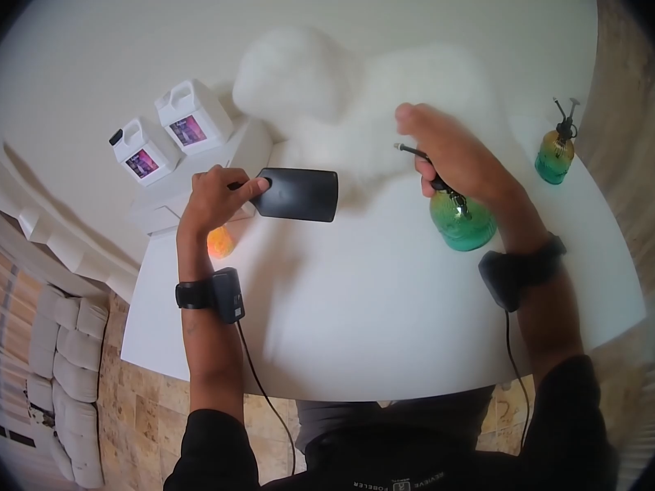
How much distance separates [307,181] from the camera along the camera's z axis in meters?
0.34

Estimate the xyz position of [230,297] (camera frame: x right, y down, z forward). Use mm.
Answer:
(-122, 65, 296)

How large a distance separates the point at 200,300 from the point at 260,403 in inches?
38.42

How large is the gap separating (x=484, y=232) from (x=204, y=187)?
1.137ft

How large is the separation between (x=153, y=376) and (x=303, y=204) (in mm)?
1667

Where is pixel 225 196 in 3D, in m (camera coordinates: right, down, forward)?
(-0.133, -0.065, 0.304)

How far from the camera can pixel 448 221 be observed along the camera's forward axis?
0.26m

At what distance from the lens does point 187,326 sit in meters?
0.28

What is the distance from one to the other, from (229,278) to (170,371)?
1.193 ft

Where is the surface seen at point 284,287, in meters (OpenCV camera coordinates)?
(-0.071, 0.069, 0.407)

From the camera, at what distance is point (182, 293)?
28.7cm

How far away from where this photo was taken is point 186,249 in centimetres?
28.6

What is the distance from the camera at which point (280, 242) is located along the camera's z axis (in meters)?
0.45

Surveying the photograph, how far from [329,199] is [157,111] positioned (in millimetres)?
457

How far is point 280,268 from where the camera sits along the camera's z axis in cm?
42.6

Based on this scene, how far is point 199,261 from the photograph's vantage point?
292mm

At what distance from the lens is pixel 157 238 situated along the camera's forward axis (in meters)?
0.59
